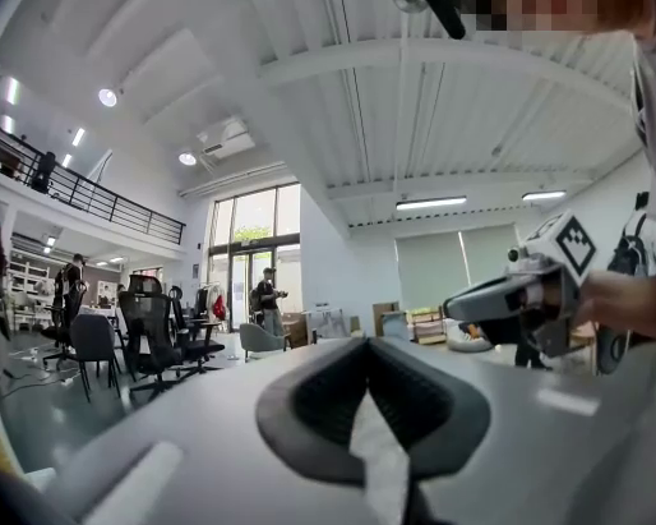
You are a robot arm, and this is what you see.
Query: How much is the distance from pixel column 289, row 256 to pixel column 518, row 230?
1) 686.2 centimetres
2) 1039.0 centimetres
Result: 1
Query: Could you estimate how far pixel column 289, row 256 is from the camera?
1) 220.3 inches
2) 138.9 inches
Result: 1
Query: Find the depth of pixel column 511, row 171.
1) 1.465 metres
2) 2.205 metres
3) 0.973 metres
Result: 2
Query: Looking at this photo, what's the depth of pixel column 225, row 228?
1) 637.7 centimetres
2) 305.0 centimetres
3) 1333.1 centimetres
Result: 1
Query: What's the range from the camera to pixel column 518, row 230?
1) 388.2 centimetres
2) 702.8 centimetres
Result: 1
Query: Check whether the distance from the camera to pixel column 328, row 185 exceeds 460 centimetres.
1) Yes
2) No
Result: 2
